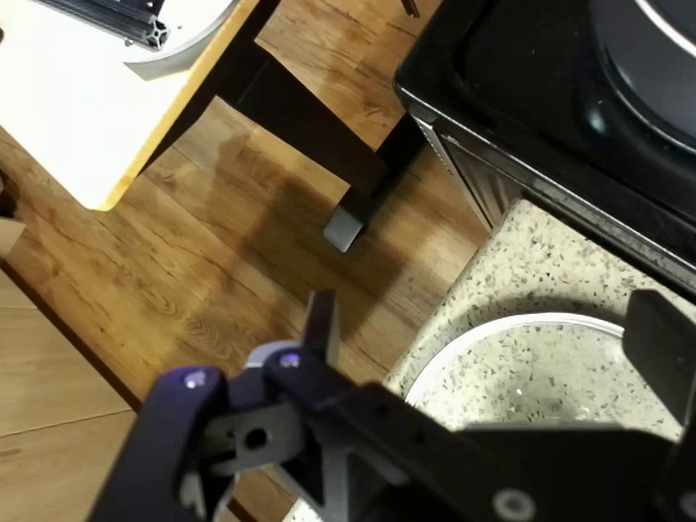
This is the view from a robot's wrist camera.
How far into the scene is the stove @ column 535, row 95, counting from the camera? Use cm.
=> 28.5
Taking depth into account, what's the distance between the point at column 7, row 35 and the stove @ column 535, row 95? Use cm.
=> 58.3
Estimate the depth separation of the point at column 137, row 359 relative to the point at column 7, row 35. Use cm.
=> 89.3
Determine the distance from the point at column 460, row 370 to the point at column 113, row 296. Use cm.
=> 141.8
